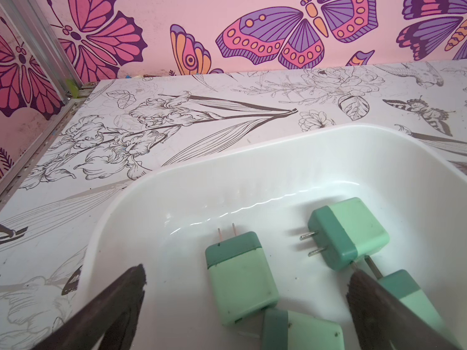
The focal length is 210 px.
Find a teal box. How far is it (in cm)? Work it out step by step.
Location: (243, 285)
Edges: (212, 288), (269, 267)
Span in pixels = √((269 - 212)² + (288 - 267)²) = 61 px
Actual span ≈ 4.0 cm
Depth = focal length × actual span / span in pixels = 210 × 4.0 / 61 = 13.8 cm
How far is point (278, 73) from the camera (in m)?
0.393
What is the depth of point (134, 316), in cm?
8.3
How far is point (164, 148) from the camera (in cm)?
26.8
